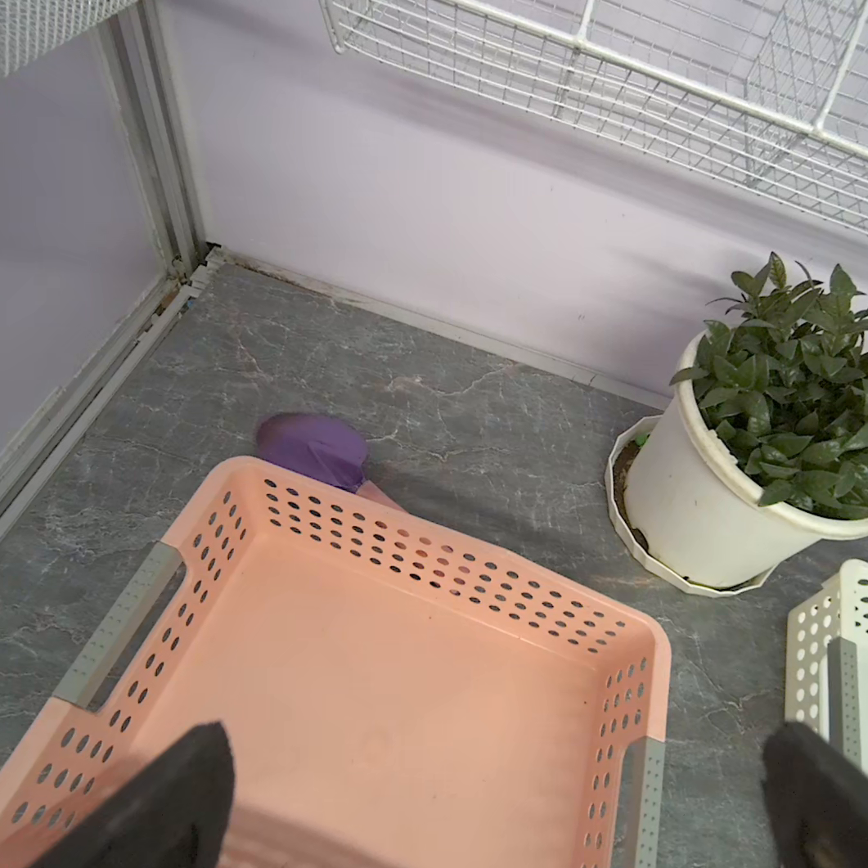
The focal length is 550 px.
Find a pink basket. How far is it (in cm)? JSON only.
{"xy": [433, 691], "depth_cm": 37.0}
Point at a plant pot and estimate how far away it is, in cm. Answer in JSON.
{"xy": [717, 538], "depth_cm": 39.5}
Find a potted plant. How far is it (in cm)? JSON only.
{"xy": [771, 466], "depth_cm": 33.2}
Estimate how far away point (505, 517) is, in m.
0.458
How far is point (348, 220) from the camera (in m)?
0.519
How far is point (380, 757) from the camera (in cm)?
34.4
